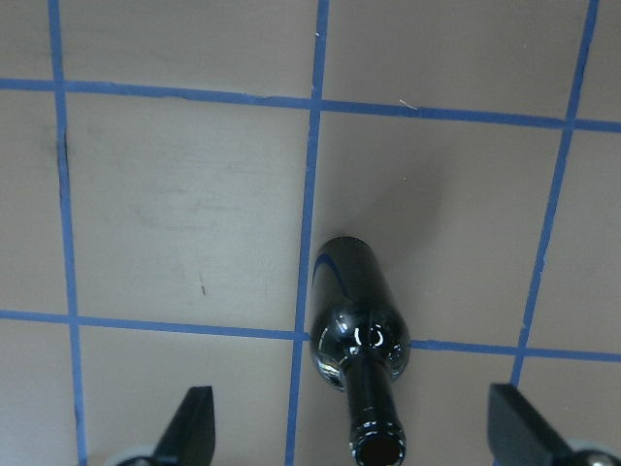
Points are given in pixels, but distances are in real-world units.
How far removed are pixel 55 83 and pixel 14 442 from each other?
16.07 inches

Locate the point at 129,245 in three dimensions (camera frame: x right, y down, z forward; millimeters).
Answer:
(-189, 13, 457)

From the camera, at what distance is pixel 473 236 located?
453 mm

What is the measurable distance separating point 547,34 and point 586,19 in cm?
3.6

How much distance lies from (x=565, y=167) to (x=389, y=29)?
21.5 centimetres

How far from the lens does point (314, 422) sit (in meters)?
0.51

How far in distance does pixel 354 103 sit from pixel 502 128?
14.3 cm

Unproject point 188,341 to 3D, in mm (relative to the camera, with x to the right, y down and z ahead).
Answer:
(-136, 117, 483)

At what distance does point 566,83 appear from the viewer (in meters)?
0.42

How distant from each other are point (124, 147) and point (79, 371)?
25.4 cm

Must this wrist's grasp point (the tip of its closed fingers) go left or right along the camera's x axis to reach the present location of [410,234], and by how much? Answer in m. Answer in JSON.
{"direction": "right", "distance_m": 0.085}

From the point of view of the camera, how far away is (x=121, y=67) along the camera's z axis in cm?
41.5

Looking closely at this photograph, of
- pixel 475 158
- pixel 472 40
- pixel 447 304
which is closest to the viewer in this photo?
pixel 472 40

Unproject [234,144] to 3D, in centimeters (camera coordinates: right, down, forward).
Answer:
(-7.7, -8.5, 43.2)

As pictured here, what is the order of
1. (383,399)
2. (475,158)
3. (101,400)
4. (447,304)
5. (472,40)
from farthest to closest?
(101,400)
(447,304)
(475,158)
(472,40)
(383,399)

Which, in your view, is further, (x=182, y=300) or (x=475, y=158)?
(x=182, y=300)

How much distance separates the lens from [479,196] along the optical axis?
44.3 centimetres

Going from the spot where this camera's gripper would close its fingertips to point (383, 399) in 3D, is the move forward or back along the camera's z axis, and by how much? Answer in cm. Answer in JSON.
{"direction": "forward", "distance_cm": 7.7}

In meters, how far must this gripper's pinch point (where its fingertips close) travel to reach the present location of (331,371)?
0.14

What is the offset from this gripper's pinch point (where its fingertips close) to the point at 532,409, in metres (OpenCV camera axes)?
(0.050, -0.008, -0.034)

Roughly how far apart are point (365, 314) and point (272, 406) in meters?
0.27

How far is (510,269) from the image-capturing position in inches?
18.16

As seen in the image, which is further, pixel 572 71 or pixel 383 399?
pixel 572 71

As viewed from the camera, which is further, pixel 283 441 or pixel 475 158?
pixel 283 441

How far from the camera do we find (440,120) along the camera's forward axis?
42.5cm

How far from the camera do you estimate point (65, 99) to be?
0.42 m

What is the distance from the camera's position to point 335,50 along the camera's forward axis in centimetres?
41.0
